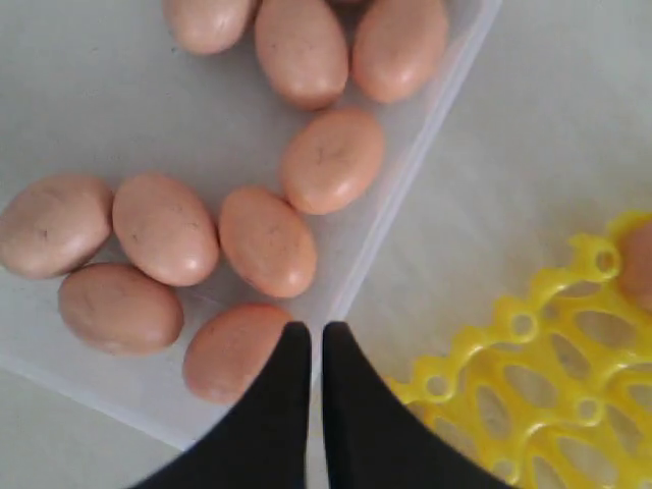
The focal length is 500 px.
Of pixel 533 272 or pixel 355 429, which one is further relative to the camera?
pixel 533 272

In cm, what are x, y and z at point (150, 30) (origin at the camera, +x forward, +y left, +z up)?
(26.7, 9.2, 10.2)

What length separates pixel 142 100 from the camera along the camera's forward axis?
26.8 cm

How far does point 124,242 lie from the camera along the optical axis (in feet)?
0.751

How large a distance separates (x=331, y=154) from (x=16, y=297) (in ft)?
0.602

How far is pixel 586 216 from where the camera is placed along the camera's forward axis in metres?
0.280

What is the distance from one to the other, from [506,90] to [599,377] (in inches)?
6.48

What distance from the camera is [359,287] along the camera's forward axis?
276mm

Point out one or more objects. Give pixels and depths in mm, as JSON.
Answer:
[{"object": "egg", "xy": [235, 351], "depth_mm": 229}, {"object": "box wall", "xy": [396, 192], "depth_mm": 276}, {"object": "tray", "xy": [489, 351], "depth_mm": 278}]

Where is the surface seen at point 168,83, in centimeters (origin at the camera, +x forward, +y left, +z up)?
(26.8, 8.3, 7.5)

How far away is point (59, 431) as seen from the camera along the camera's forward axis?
271 mm

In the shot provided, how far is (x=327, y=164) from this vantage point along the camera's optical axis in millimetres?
230

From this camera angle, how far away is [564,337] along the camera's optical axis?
0.276 meters

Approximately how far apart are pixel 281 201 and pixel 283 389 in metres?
0.160

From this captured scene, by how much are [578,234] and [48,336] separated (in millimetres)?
290

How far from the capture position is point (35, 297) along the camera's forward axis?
0.267 m

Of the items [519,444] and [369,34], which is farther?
[519,444]

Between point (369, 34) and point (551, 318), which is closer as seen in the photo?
point (369, 34)
